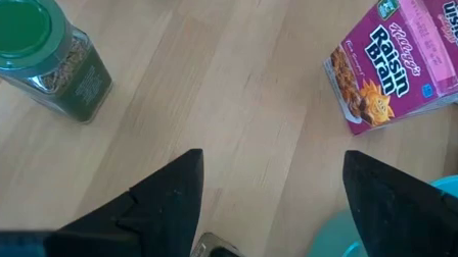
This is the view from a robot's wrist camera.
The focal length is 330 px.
Query: When the green-lidded jar at pixel (24,39) is dragged toward the photo's centre, which side of it leads, left or right?
1. left
2. right
Result: 2.
Query: If someone accidentally deleted half the image and the green-lidded jar at pixel (24,39) survived, which half went, left or right?
1. right
2. left
Result: 1.
